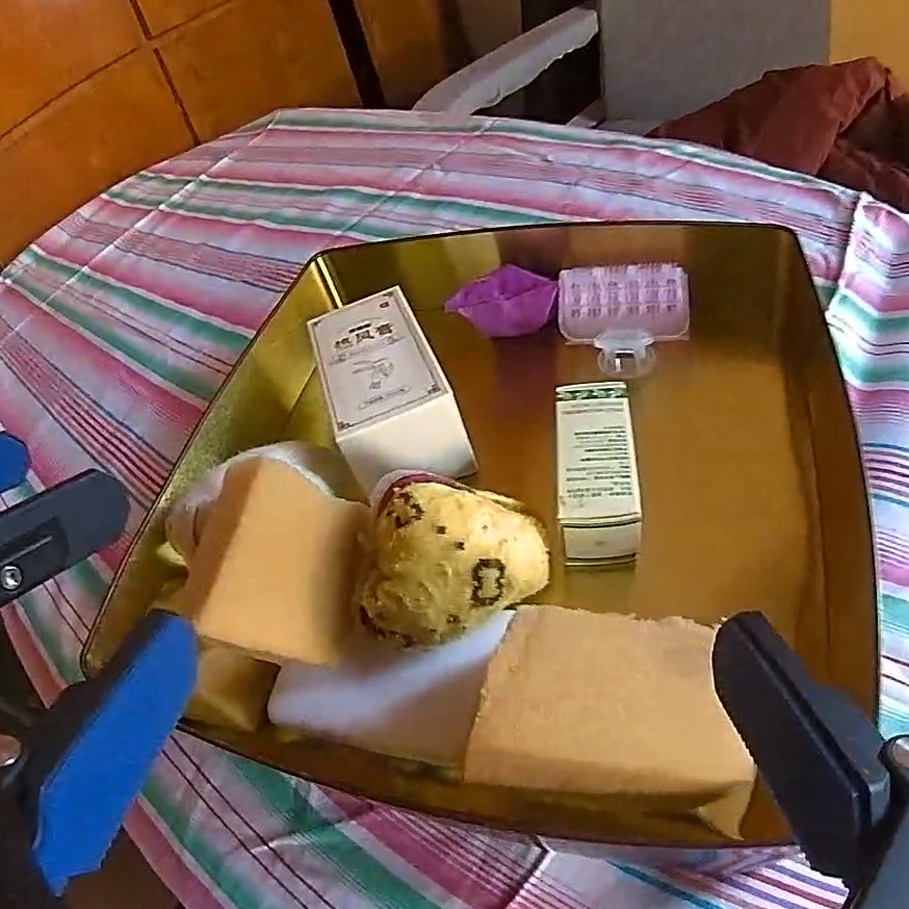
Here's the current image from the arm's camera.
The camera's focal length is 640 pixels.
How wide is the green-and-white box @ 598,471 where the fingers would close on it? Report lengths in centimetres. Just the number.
3.1
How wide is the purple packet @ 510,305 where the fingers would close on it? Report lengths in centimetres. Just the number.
3.7
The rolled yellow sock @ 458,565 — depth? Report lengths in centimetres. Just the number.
19.0
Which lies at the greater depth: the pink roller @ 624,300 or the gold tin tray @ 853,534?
pink roller
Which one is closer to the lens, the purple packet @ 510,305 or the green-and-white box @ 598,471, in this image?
green-and-white box
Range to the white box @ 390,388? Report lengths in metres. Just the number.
0.269
